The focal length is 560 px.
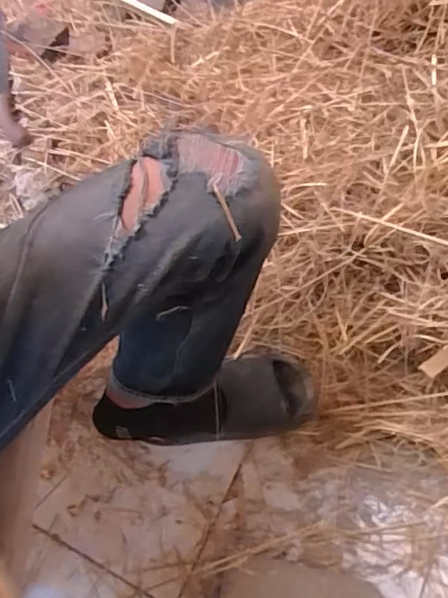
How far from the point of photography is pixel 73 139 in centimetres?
103.4

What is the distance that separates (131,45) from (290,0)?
1.136ft

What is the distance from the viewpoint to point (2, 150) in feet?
3.39

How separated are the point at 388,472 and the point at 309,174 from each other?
0.46 metres

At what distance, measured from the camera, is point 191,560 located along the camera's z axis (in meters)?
0.81

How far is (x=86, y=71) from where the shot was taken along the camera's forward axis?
1.09 m

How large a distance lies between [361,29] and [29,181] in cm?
62.1

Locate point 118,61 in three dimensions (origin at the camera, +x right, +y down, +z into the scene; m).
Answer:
(-0.209, -0.471, 1.075)

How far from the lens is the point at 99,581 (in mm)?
796

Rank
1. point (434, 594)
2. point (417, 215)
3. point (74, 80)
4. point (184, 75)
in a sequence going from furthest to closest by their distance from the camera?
point (74, 80) → point (184, 75) → point (434, 594) → point (417, 215)

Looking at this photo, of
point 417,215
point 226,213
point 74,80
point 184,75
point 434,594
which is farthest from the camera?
point 74,80

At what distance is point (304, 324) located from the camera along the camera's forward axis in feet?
2.83

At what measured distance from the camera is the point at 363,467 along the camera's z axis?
0.87 meters

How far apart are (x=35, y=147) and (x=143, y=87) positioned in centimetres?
23.4

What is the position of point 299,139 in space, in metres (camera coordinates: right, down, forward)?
(0.105, -0.224, 0.779)

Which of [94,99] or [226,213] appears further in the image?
[94,99]

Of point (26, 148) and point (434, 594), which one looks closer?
point (434, 594)

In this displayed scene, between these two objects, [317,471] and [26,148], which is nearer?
[317,471]

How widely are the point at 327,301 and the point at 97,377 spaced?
380mm

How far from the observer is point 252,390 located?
0.82 meters

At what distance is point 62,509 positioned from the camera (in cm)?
82.2

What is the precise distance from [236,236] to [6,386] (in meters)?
0.24

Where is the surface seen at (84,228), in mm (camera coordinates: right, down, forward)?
(-115, -58, 453)
